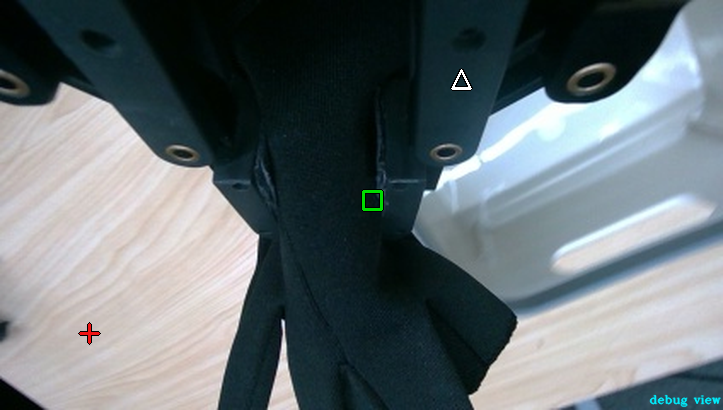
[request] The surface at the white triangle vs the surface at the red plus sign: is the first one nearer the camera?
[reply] Yes.
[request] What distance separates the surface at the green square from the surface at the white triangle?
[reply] 4.2 cm.
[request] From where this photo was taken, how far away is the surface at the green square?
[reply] 9.2 cm.
